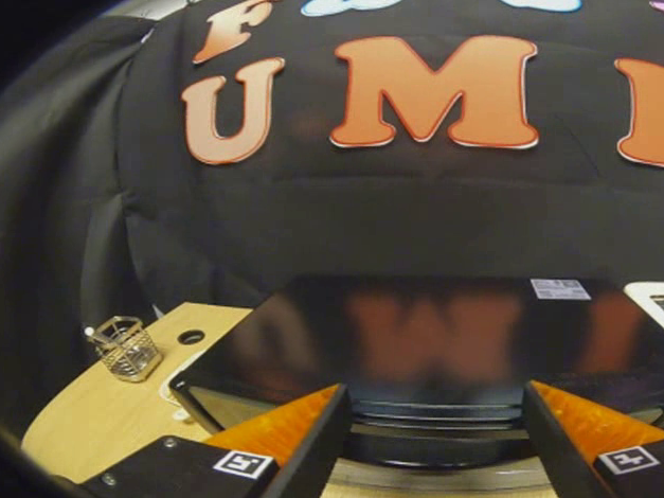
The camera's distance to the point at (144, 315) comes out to 106 centimeters.
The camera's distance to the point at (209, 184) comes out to 81 centimeters.
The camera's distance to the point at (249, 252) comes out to 82 centimeters.
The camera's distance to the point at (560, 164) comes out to 48 centimeters.
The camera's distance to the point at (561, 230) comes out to 52 centimeters.
